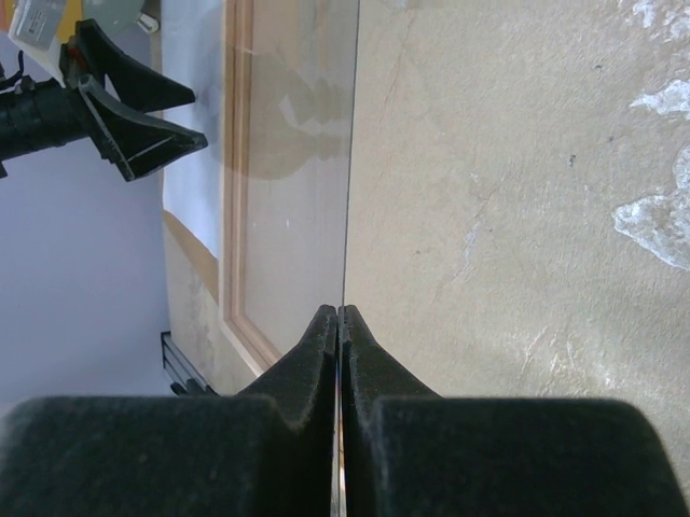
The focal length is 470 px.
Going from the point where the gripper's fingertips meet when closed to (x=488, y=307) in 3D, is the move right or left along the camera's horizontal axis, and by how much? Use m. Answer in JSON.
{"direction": "right", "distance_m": 0.066}

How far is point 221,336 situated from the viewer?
552 millimetres

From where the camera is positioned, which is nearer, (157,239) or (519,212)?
(519,212)

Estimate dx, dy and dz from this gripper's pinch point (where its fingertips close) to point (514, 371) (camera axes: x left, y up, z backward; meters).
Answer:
(-0.075, -0.030, -0.050)

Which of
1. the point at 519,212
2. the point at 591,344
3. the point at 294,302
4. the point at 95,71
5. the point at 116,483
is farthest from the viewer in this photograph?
the point at 95,71

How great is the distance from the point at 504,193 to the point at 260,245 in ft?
0.89

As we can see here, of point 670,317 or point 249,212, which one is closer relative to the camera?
point 670,317

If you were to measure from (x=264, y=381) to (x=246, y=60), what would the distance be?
37.8cm

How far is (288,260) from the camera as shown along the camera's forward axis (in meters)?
0.38

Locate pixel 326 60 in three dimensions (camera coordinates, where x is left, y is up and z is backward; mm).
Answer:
(12, 128, -303)

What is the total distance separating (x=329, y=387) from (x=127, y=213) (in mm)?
782

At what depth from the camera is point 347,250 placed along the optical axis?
30.1 centimetres

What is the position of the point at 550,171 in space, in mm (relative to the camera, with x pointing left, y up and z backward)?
(-78, 33, -178)

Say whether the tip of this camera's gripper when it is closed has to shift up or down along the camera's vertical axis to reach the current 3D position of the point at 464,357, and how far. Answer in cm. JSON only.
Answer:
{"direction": "down", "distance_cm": 2.9}

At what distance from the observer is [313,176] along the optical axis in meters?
0.33

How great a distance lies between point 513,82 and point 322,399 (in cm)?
16.0

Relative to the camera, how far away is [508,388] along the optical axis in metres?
0.20

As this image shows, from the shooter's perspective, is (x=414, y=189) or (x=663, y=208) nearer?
(x=663, y=208)

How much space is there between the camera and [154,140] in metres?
0.44

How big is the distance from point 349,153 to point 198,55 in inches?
12.76

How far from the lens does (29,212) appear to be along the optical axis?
703 mm

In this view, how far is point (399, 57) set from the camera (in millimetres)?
243

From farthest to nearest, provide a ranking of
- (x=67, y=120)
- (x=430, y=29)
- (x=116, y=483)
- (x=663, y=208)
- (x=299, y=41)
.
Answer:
(x=67, y=120) → (x=299, y=41) → (x=430, y=29) → (x=663, y=208) → (x=116, y=483)

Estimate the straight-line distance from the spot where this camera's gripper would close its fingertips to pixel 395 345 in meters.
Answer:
0.13

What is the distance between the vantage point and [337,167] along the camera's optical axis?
11.90 inches

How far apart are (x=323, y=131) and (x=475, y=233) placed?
0.477 ft

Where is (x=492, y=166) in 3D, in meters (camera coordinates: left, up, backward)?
(-0.063, 0.039, -0.200)
